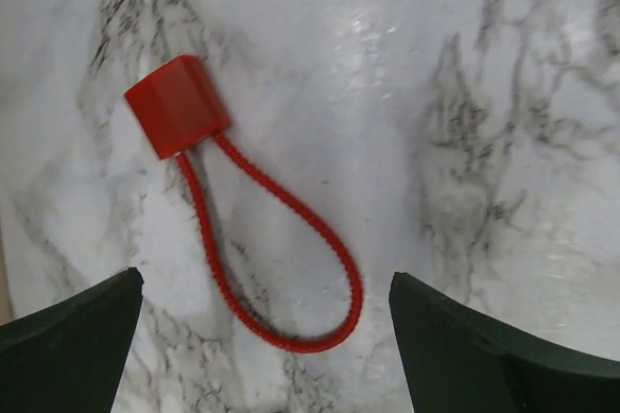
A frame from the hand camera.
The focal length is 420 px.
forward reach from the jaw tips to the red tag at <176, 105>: 2 inches
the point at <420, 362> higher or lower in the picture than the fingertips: lower
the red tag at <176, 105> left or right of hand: left
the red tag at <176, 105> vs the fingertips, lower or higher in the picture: higher
